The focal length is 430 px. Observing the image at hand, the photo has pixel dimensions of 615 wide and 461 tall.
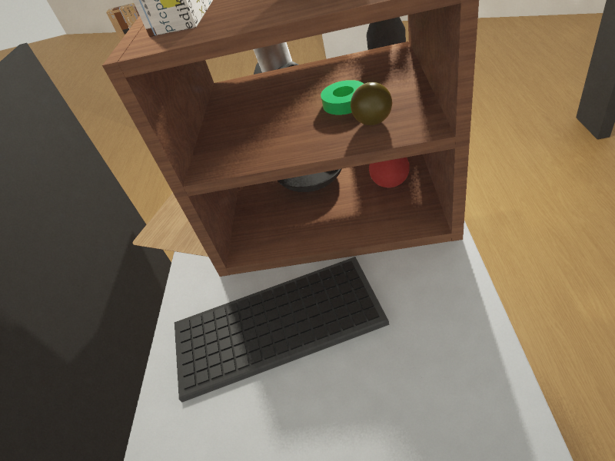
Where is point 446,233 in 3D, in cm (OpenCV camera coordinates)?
(21.7, 0.4, 66.9)

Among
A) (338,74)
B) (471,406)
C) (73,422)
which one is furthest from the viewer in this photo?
(73,422)

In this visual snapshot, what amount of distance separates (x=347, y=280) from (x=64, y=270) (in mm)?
723

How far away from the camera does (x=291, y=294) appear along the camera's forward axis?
2.130 ft

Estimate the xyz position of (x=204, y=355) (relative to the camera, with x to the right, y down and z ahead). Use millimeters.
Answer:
(-146, 176, 605)

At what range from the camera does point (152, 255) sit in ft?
4.724

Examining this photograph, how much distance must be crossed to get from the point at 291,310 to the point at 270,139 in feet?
0.832

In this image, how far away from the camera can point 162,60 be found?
0.468 m

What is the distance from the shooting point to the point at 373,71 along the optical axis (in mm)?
714

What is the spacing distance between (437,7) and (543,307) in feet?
3.973

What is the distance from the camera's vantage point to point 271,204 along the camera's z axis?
806mm

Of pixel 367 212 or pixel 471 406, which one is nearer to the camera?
pixel 471 406

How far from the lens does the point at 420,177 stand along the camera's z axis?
77.4 centimetres

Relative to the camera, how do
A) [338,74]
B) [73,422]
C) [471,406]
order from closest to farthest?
[471,406] < [338,74] < [73,422]

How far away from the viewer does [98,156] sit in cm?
122.4

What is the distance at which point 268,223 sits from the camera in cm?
77.1

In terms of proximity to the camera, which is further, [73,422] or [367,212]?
[73,422]

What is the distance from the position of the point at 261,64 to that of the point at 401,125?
16.51 inches

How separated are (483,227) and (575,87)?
110.8 cm

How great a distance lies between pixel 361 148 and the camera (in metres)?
0.568

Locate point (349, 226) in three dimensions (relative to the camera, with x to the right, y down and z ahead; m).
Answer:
(0.071, -0.007, 0.724)

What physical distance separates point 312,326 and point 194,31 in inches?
15.91

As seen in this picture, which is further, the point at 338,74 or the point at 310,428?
the point at 338,74
